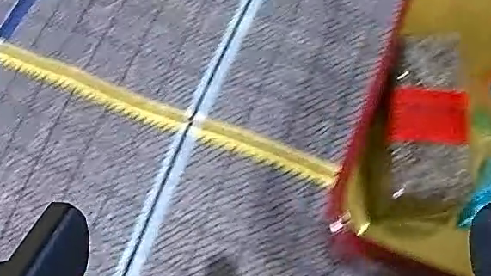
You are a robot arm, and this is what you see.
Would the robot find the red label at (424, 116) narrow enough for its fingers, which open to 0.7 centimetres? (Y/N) N
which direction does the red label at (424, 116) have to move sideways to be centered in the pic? left
